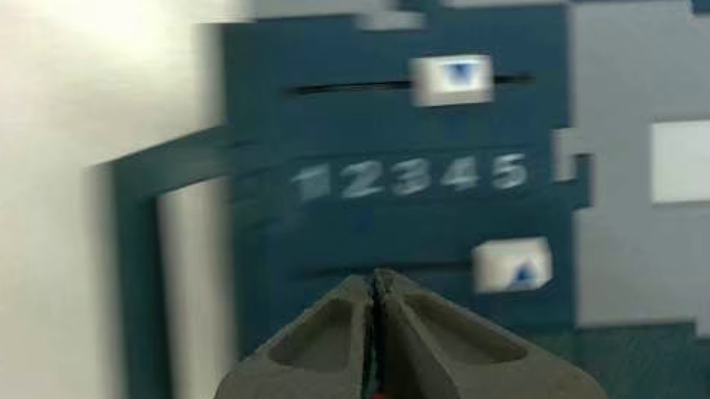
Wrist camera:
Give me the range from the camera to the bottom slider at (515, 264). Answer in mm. Its depth is about 190 millimeters.
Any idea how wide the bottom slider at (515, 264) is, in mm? 17 millimeters
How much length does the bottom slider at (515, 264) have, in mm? It measures roughly 26 millimeters.
